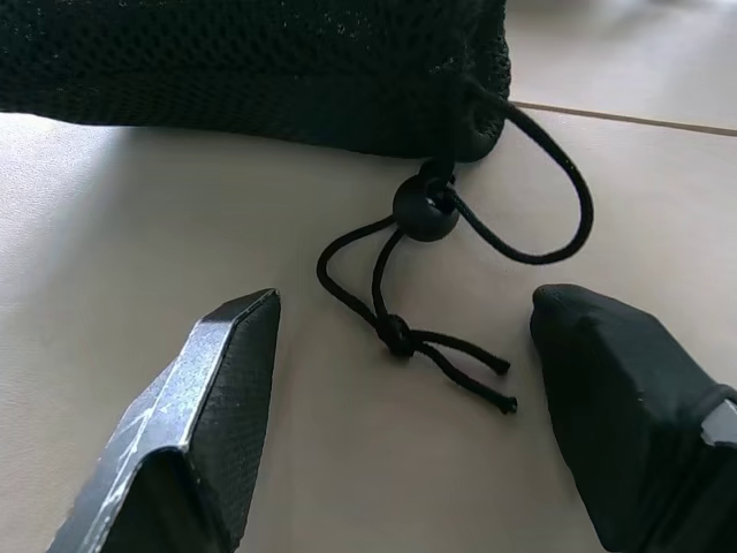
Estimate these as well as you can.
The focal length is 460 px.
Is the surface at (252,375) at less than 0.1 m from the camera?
Yes.
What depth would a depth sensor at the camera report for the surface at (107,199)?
0.145 m.
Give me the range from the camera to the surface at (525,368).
0.098 m.
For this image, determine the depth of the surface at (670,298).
0.102 m.
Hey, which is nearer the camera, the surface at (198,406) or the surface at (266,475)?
The surface at (198,406).
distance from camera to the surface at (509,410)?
0.093 m.
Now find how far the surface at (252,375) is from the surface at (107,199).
0.101 m.
